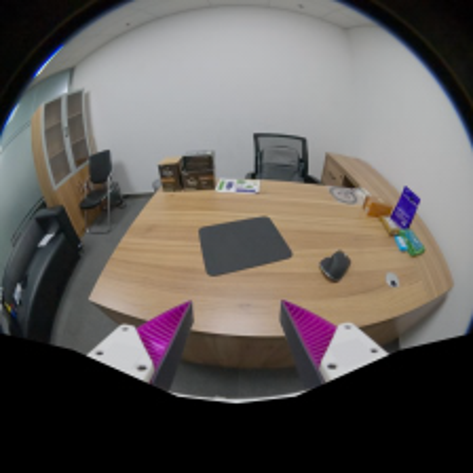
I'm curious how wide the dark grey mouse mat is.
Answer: Best guess: 248 mm.
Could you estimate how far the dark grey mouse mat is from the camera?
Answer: Somewhere near 571 mm.
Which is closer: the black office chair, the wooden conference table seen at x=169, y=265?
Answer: the wooden conference table
